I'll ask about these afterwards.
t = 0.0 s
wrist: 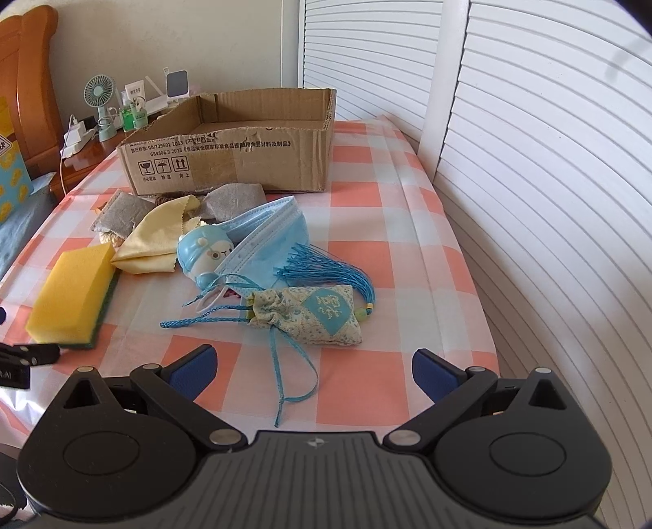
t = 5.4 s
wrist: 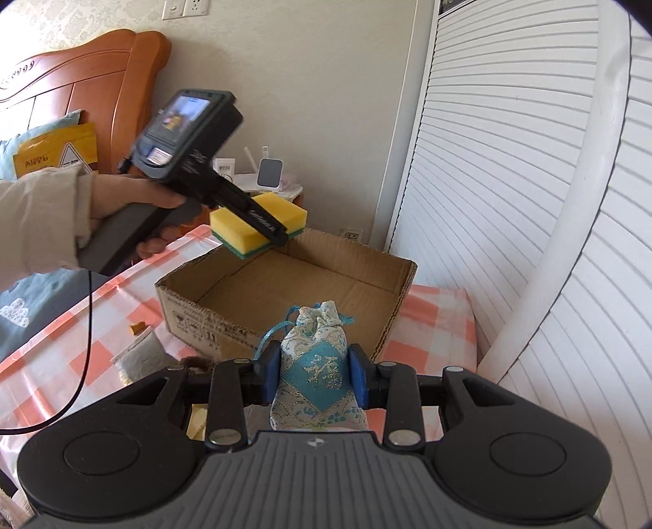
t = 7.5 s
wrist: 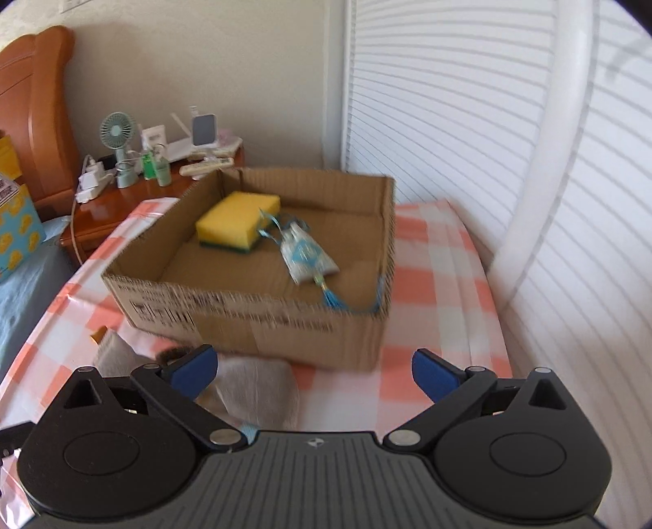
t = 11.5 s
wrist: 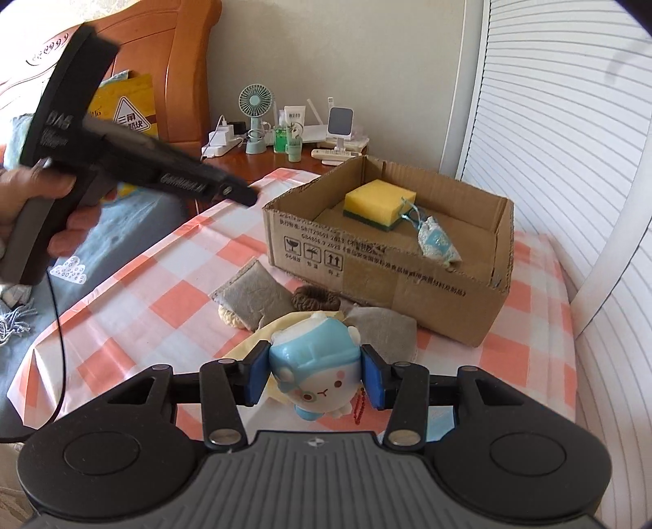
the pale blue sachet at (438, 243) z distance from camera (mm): 328
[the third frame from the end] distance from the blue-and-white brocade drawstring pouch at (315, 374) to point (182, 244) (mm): 492
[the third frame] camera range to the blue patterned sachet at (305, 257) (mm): 295
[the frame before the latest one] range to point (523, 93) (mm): 246
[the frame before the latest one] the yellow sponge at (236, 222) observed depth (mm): 329
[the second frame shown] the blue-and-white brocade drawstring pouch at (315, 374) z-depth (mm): 120
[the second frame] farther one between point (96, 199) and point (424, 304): point (424, 304)
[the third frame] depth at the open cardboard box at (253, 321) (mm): 215
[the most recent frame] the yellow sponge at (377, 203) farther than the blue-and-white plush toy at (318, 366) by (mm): 256
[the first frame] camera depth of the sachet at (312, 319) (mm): 185
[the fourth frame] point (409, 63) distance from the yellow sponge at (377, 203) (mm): 733
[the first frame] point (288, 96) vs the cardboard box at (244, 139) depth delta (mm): 172
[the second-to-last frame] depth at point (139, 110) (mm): 718
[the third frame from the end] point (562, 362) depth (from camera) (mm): 221
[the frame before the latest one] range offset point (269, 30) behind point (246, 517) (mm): 625
